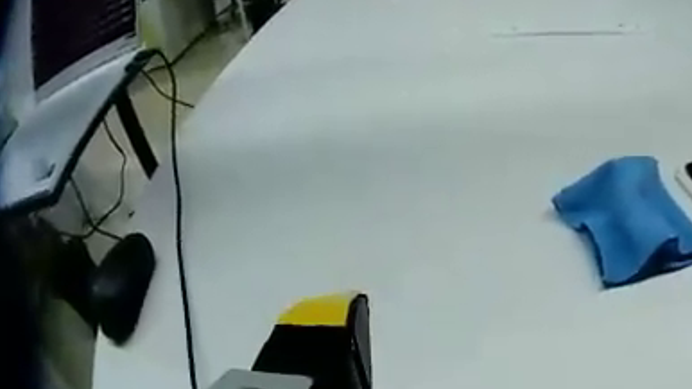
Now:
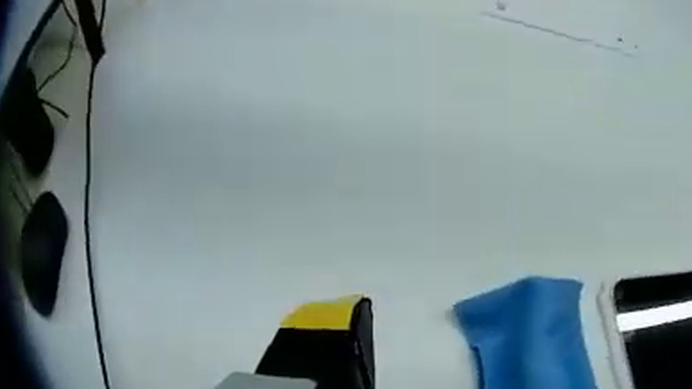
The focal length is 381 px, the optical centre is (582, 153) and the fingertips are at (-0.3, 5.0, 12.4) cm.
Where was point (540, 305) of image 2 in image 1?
[626, 177]
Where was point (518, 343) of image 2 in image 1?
[619, 213]
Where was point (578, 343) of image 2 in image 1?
[671, 203]
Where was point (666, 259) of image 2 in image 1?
out of view
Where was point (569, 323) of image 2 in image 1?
[656, 188]
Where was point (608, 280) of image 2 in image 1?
[678, 165]
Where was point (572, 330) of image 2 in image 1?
[662, 193]
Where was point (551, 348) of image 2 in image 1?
[648, 207]
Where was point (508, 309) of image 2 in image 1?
[600, 191]
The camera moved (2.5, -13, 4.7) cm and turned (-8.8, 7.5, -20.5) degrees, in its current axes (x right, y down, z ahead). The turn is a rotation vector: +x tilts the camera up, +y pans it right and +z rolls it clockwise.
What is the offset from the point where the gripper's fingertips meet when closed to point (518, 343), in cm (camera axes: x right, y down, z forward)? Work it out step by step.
Same point in image 1: (619, 213)
Lens distortion: too large to triangulate
Depth ≈ 23.6 cm
Right of the camera ≈ -4.4 cm
Down from the camera ≈ 13.0 cm
Offset = (right, down, depth) - fingertips = (-4.4, 13.0, 23.6) - (-0.3, 5.0, 12.4) = (-4.1, 8.0, 11.2) cm
Between the fingers? no
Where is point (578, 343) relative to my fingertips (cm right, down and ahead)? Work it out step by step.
Same point in image 1: (671, 203)
Lens distortion: too large to triangulate
Depth ≈ 25.4 cm
Right of the camera ≈ -0.3 cm
Down from the camera ≈ 13.9 cm
Offset = (right, down, depth) - fingertips = (-0.3, 13.9, 25.4) - (-0.3, 5.0, 12.4) = (0.0, 8.9, 13.0) cm
Between the fingers? no
